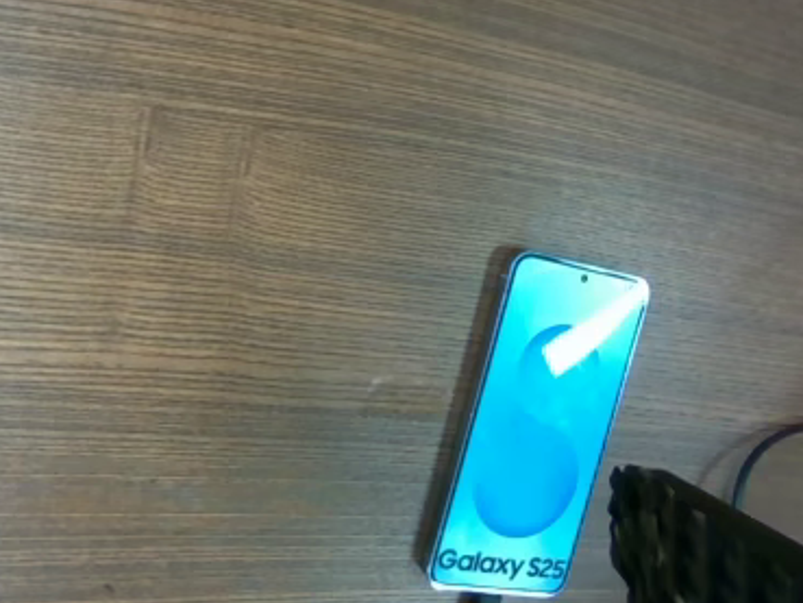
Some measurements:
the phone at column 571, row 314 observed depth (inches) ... 11.6
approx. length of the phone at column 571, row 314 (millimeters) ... 147
